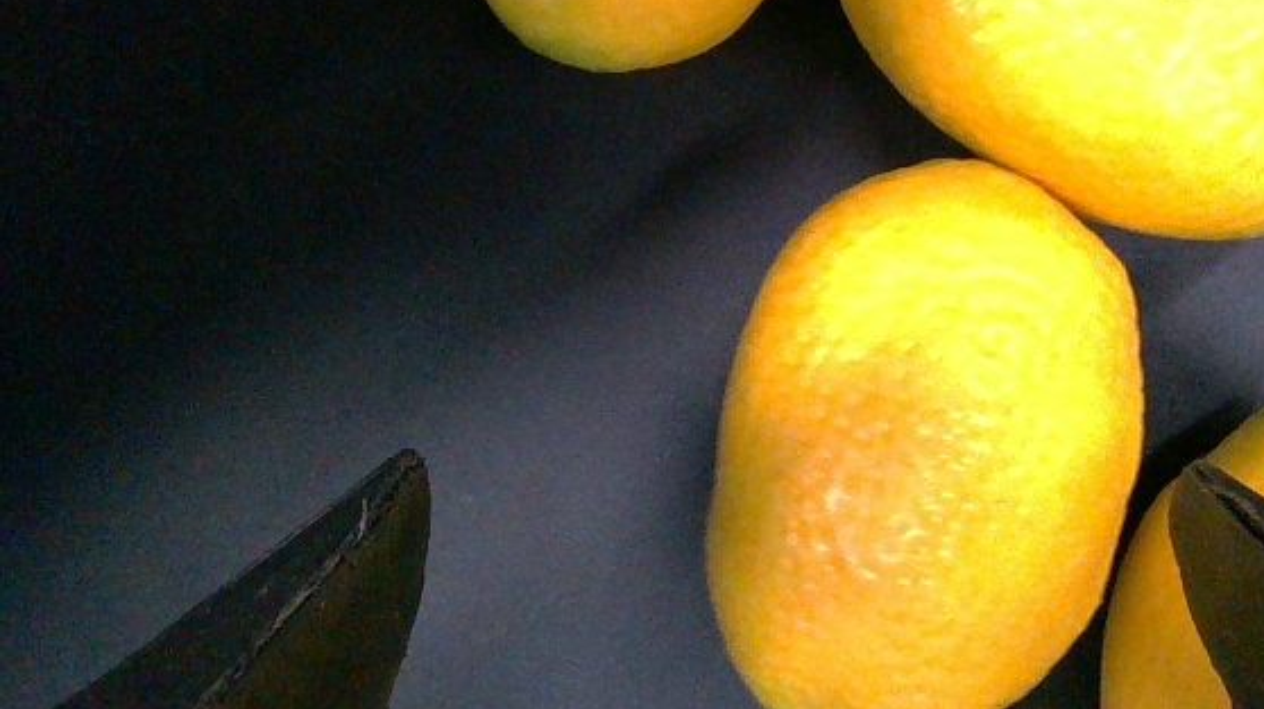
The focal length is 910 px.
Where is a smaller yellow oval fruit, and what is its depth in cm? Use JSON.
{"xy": [934, 413], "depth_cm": 10.3}
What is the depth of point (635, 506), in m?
0.156
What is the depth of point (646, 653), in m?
0.153
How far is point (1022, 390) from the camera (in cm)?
10.4
